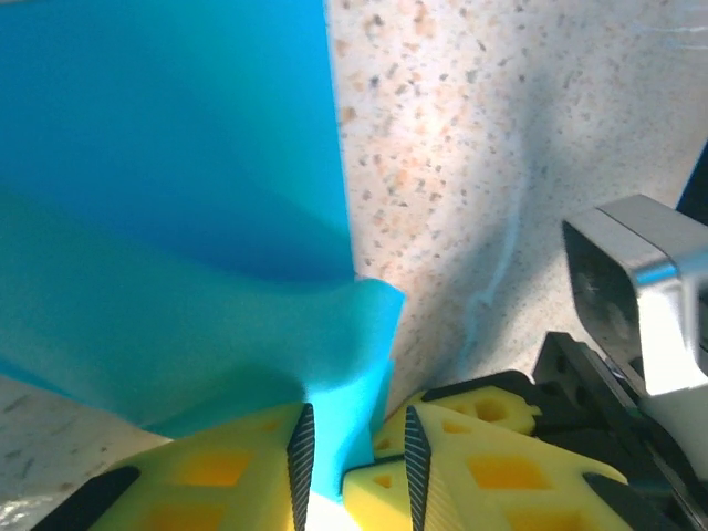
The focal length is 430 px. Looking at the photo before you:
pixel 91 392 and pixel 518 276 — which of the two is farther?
pixel 518 276

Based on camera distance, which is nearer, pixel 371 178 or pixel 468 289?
pixel 371 178

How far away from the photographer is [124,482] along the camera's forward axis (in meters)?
0.06

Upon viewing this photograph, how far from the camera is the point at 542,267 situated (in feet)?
0.69

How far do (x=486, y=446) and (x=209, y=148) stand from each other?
6.5 cm

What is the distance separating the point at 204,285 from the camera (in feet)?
0.25

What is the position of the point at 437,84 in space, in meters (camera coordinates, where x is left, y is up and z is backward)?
(-0.020, 0.042, -0.100)

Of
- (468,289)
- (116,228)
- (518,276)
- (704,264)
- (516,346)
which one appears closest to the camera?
(116,228)

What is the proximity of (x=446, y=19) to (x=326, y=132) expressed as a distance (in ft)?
0.13

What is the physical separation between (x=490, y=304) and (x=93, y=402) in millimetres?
150

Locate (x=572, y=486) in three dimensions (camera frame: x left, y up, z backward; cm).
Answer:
(-3.0, -3.0, -5.8)

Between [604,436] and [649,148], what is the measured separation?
0.23 metres

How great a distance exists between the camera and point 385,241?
0.362ft

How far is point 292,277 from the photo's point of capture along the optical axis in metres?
0.09

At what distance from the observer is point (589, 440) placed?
4.86 inches

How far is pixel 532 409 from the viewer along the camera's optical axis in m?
0.14

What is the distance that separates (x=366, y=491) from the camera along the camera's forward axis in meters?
0.13

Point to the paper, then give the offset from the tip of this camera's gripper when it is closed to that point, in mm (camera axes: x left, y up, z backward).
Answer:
[343, 420], offset (4, -10, -28)
